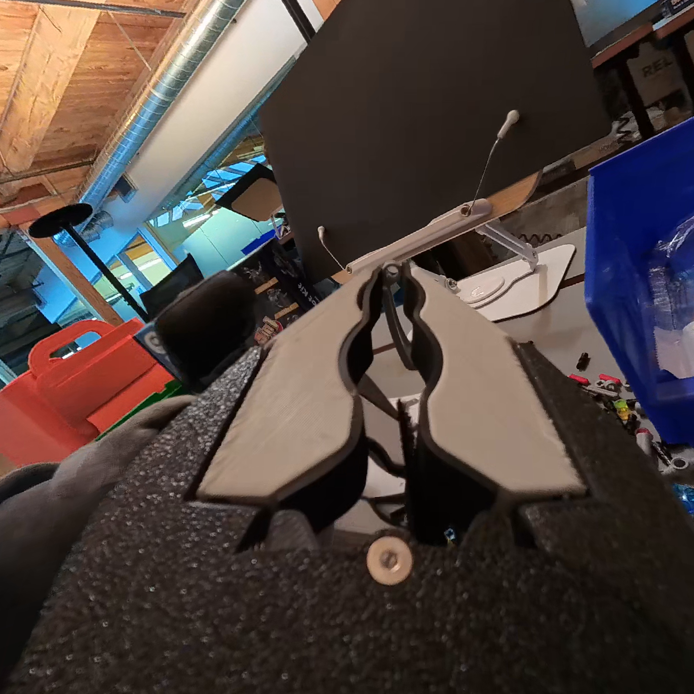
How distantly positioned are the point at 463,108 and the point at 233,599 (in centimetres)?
41.1

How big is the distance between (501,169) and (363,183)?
0.608ft

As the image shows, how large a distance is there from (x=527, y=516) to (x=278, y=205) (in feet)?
8.040

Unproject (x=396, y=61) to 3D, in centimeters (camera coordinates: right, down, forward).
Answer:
(5.4, -30.6, 38.7)

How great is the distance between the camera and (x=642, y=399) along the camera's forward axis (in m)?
0.167

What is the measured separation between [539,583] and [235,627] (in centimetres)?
3.7

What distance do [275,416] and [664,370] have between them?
202 mm

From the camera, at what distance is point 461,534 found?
81 millimetres

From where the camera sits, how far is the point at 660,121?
2.687 m

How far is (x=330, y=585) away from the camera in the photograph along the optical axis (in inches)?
2.08

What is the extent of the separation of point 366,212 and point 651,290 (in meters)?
0.318

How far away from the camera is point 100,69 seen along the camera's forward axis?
13.599 feet

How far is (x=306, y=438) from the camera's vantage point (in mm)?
76

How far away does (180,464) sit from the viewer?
2.94 inches

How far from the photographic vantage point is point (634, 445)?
0.067 m

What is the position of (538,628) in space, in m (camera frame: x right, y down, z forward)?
(0.023, 0.032, 0.046)

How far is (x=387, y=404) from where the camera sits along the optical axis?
0.241 m

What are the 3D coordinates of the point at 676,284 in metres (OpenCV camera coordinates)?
(0.244, -0.047, 0.258)
